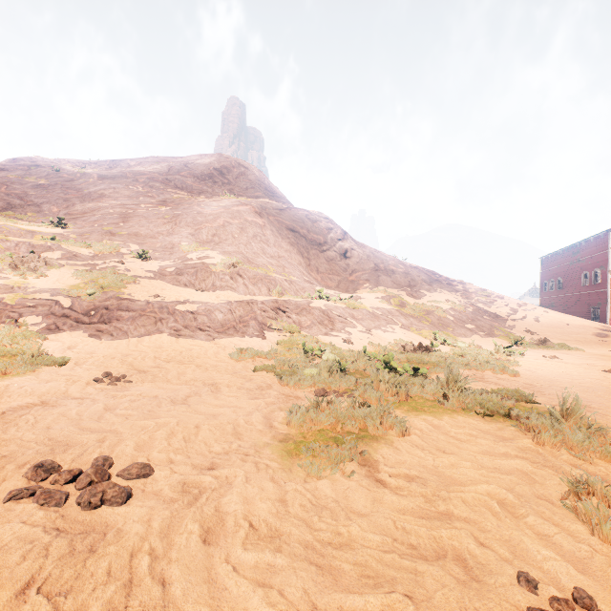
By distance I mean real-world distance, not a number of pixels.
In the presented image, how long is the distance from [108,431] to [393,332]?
11.3m

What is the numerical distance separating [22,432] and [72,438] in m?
0.50

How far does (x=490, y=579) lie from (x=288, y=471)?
1422mm

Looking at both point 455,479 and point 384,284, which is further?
point 384,284

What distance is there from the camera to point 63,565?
149cm

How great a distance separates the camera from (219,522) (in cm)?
186

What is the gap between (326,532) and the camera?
1.79 m

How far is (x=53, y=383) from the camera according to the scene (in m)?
4.66

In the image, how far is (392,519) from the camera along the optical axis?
6.27ft

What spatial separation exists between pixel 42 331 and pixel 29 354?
211cm

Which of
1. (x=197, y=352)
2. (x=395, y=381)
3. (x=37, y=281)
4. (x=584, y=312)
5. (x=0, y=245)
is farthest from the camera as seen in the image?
(x=584, y=312)

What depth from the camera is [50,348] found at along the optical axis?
6.66m

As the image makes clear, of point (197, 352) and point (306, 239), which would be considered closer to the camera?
point (197, 352)

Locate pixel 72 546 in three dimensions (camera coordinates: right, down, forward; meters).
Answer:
(-1.24, 1.28, 1.62)

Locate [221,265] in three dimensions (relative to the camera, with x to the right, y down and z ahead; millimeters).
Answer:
(-3675, -1723, 13289)

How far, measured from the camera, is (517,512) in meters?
2.06

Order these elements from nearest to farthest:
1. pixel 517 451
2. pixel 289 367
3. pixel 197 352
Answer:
pixel 517 451
pixel 289 367
pixel 197 352

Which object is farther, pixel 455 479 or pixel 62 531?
pixel 455 479

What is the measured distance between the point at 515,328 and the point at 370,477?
68.4 ft

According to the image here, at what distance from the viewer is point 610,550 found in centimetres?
176

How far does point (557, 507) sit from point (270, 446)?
2221mm

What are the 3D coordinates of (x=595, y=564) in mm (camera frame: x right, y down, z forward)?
(1570, 1404, 1655)

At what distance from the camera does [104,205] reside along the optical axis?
20500 millimetres
